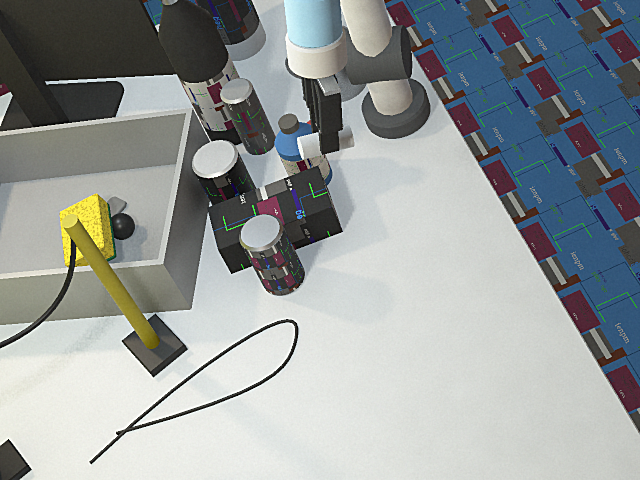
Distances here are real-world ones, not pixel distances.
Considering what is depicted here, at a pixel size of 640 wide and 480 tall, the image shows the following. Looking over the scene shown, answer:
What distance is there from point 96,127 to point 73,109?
0.213m

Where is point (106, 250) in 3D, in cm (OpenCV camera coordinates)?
(-32.6, 1.6, 206.8)

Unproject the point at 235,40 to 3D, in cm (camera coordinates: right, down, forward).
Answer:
(-14.3, -33.8, 229.7)

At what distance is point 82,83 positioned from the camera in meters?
2.396

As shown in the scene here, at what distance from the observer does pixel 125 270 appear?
196.8 cm

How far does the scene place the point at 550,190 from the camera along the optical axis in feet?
9.457

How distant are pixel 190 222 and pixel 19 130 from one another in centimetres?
35.3

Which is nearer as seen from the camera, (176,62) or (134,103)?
(176,62)

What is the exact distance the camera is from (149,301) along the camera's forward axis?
2.030 m

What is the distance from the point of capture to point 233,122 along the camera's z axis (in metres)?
2.137

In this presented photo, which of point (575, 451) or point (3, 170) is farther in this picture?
point (3, 170)

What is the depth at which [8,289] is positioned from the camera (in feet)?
6.684

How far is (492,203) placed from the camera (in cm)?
200.4

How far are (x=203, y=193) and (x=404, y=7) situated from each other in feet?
4.465

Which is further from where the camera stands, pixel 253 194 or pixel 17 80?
pixel 17 80

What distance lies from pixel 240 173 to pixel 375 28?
0.303m

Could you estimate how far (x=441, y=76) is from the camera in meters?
3.166

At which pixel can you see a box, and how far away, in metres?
[283, 201], 2.030 metres
